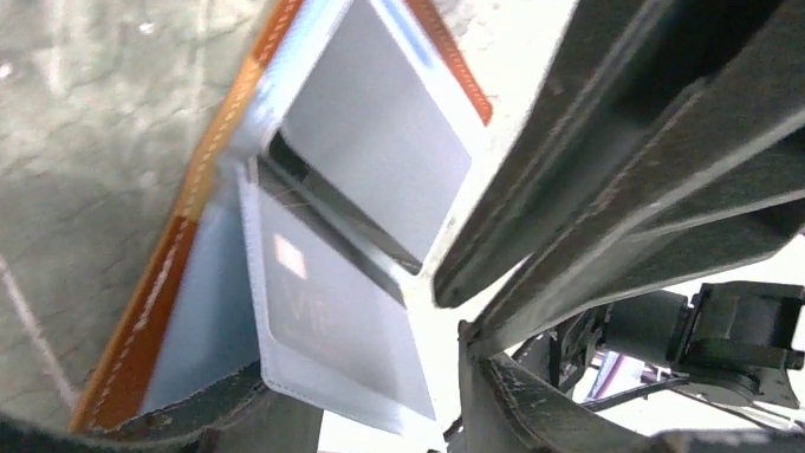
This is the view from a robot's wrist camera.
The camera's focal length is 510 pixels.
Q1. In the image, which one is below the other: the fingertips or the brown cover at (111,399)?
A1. the brown cover at (111,399)

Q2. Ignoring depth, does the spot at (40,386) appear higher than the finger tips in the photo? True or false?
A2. false

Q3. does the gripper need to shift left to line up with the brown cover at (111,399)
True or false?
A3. true

